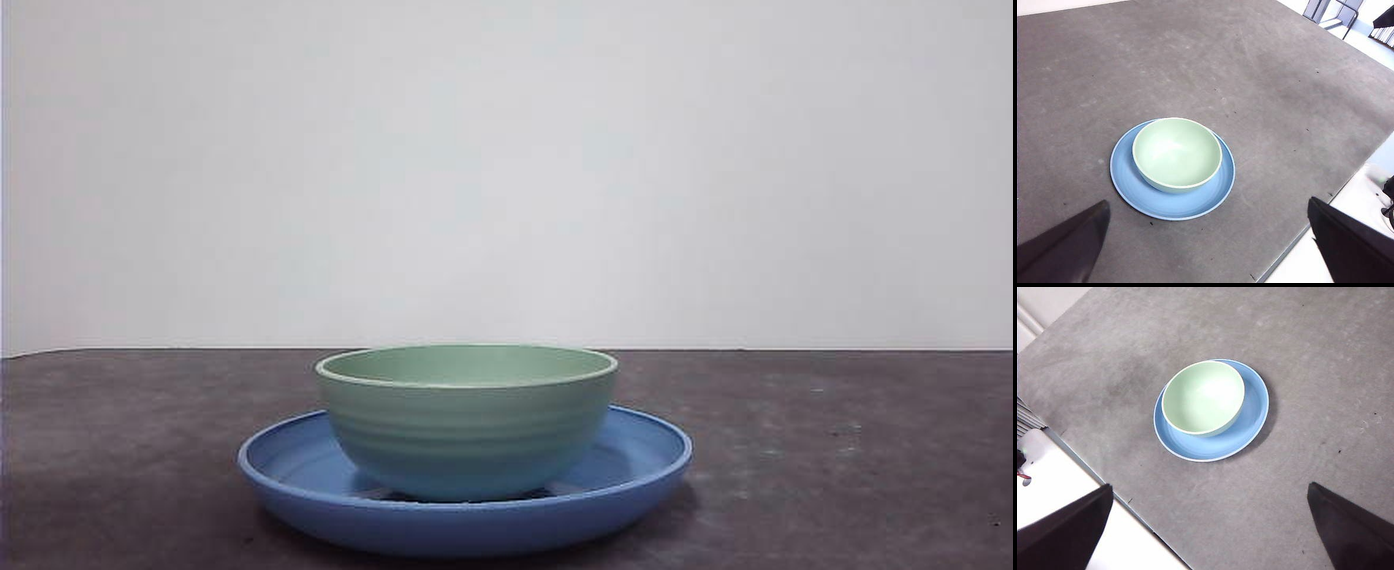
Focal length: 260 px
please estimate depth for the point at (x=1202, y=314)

0.594 m

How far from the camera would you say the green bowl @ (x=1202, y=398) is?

0.477 m

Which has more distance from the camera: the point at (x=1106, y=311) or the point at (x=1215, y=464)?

the point at (x=1106, y=311)

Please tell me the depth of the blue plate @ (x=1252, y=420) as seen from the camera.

0.436 m

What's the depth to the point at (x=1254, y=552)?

0.354 m

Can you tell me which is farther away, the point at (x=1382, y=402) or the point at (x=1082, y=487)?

the point at (x=1082, y=487)

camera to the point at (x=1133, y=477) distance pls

0.452 m

